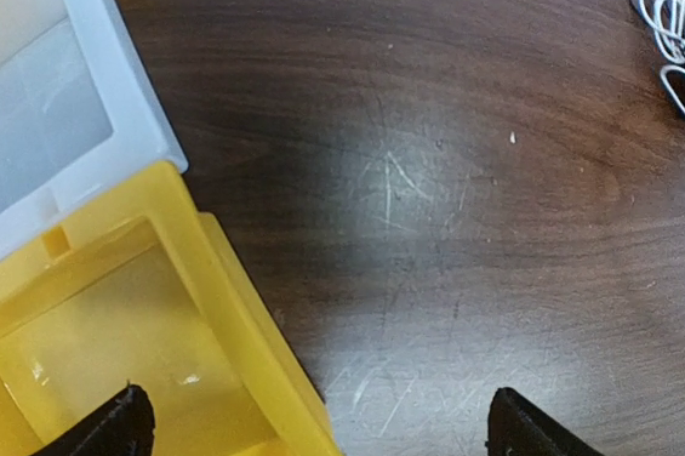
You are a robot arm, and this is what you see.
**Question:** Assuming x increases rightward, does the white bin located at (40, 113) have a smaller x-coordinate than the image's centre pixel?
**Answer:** yes

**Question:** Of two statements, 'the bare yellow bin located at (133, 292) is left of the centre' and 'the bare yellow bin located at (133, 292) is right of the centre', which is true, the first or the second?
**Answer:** the first

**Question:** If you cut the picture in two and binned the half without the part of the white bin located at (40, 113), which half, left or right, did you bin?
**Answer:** right

